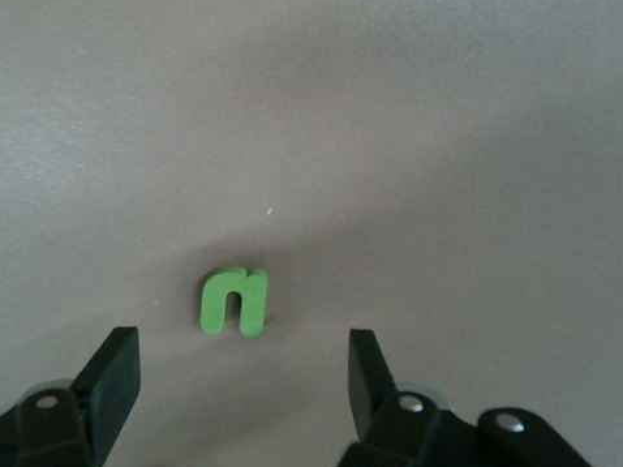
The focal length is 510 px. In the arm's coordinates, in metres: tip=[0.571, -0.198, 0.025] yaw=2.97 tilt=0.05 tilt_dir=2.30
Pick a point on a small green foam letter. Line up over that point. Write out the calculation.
Small green foam letter: pixel (253, 301)
Spot straight below the gripper: (244, 336)
Gap right in the picture ≈ 0.004 m
Gap up in the picture ≈ 0.013 m
Picture right, in the arm's axes = (cos(yaw), sin(yaw)) = (cos(2.97), sin(2.97)) = (-0.985, 0.171)
Picture up, in the arm's axes = (-sin(yaw), cos(yaw)) = (-0.171, -0.985)
Move = gap right × picture right + gap up × picture up = 0.004 × (-0.985, 0.171) + 0.013 × (-0.171, -0.985) = (-0.006, -0.012) m
Target = tip + move = (0.571, -0.198) + (-0.006, -0.012) = (0.565, -0.210) m
Length of the move = √((-0.006)² + (-0.012)²) = 0.013 m
Lined up to begin with (within 0.02 m)? 0.013 < 0.02, so yes
